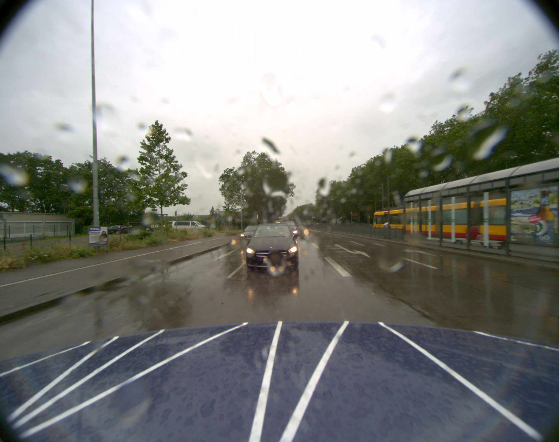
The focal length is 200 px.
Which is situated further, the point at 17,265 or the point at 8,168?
the point at 8,168

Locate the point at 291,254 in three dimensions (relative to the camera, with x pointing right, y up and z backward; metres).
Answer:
(0.34, -1.01, -6.41)

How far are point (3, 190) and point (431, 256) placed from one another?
71130mm

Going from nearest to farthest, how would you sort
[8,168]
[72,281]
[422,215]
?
[72,281] < [422,215] < [8,168]

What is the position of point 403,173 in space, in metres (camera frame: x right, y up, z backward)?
(23.42, 9.54, -37.53)

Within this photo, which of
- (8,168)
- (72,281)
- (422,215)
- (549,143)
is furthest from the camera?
(8,168)

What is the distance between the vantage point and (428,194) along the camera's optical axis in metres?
10.6

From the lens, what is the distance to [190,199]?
16.4m

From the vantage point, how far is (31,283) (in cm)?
540

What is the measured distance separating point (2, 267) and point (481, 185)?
16.9m

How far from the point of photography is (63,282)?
17.8 feet

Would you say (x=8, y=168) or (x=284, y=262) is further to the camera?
(x=8, y=168)

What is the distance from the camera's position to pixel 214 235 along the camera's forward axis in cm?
2162

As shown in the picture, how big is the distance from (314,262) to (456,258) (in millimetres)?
5896

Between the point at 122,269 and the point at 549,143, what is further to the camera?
the point at 549,143

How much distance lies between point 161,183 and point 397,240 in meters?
16.5

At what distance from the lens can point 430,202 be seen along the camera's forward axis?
1242 cm

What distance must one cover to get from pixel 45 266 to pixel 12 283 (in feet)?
7.60

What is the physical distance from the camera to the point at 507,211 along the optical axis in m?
6.76

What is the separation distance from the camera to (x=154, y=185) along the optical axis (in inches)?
633

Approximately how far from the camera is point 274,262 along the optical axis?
638cm

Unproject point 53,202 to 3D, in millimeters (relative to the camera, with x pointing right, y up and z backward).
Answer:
(-45176, 4208, -39068)

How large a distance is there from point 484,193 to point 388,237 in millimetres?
6875
